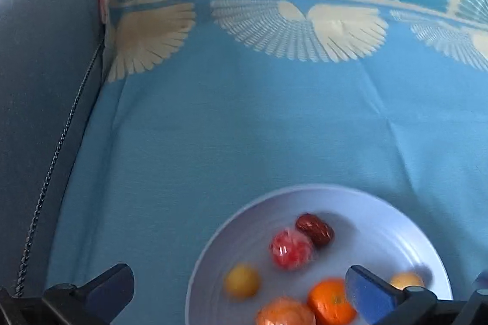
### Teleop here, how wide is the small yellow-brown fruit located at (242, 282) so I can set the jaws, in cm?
2.4

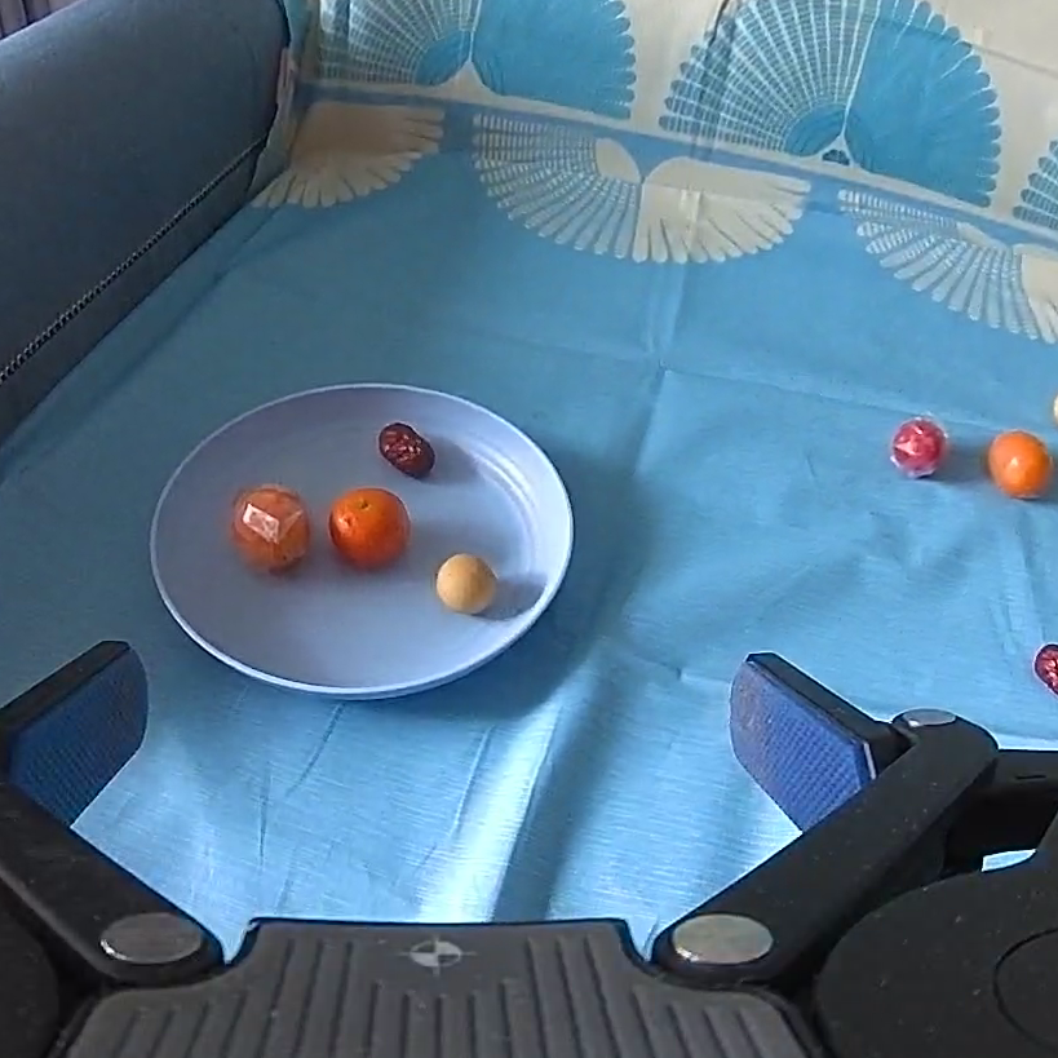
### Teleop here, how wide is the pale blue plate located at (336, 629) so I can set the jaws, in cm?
19.1

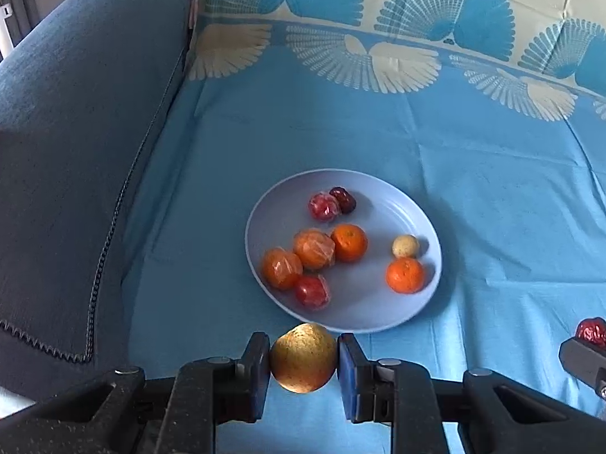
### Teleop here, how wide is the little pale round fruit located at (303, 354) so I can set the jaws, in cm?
2.4

